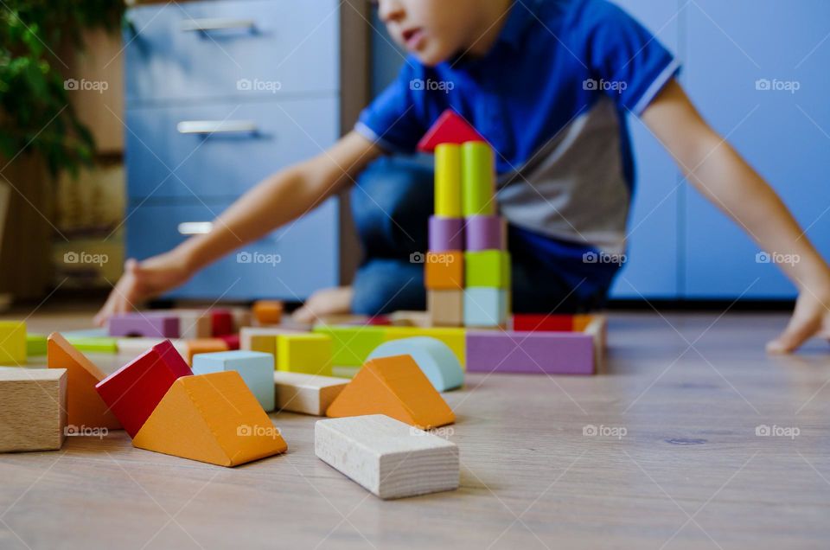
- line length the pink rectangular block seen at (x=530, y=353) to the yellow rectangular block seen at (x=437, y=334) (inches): 2.6
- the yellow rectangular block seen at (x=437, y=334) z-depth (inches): 28.3
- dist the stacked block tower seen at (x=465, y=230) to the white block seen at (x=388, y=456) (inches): 14.0
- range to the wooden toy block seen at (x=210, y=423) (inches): 18.5
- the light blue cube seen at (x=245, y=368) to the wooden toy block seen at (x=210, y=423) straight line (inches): 3.1
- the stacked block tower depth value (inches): 30.2
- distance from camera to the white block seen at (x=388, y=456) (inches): 16.9
